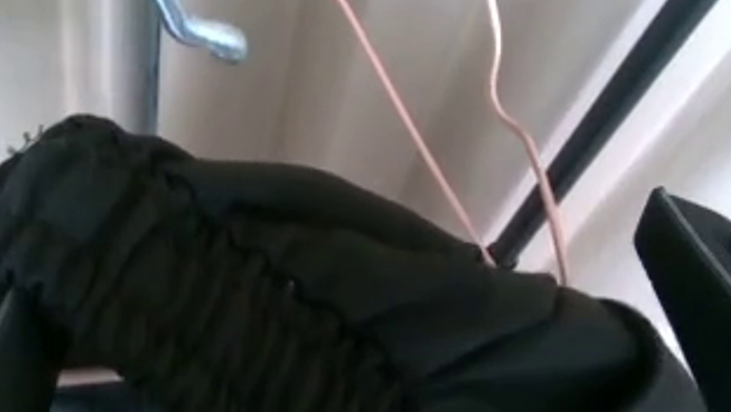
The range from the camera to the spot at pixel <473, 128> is seventy centimetres.
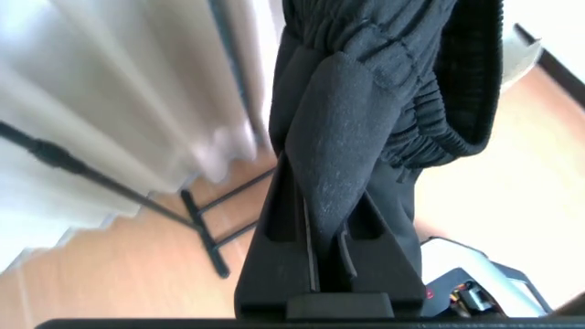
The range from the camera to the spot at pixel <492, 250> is one hundred eighteen centimetres.
